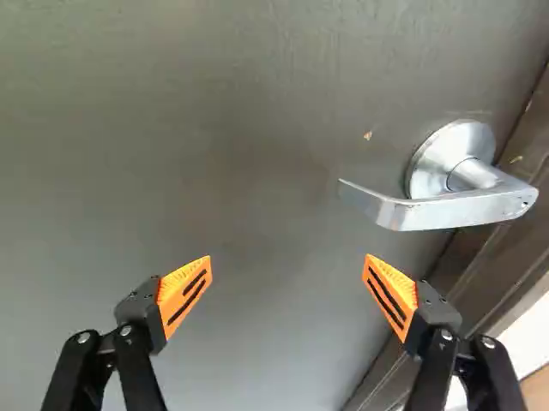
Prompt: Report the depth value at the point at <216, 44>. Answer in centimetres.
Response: 12.0 centimetres

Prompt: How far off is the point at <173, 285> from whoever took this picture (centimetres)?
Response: 13.3 centimetres

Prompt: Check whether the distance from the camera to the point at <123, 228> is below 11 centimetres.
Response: No

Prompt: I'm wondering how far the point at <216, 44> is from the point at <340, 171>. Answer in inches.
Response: 5.0 inches

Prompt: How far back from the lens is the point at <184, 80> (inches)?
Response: 5.0 inches

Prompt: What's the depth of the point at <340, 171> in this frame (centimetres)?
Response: 18.3 centimetres

